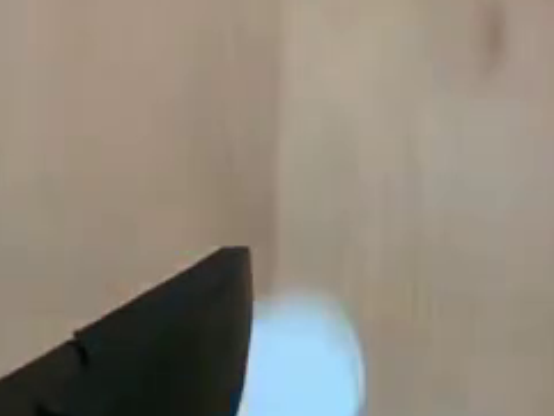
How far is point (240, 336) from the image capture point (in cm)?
10.0

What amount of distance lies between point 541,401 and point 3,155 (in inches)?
7.64

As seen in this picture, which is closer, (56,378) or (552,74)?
(56,378)

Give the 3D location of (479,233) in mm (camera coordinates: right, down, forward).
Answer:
(67, 8, 241)

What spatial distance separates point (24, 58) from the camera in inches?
9.92

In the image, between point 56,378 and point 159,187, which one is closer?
point 56,378

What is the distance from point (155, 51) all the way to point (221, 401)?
175 millimetres

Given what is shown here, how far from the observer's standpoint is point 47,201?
253 millimetres

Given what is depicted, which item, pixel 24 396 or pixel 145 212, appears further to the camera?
pixel 145 212

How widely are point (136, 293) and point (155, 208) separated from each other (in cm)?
2.8

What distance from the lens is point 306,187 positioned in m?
0.25

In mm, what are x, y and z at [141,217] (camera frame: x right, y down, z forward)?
(-43, 3, 250)

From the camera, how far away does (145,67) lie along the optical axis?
249mm

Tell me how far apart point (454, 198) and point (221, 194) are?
7.6cm

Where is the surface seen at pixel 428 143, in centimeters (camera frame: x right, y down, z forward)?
(5.0, -2.1, 24.2)

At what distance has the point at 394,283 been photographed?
244 mm

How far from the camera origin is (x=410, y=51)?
0.24 metres

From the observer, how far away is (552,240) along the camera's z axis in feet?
0.79

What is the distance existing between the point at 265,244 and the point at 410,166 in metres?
0.05

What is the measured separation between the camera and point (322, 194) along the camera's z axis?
0.24 metres
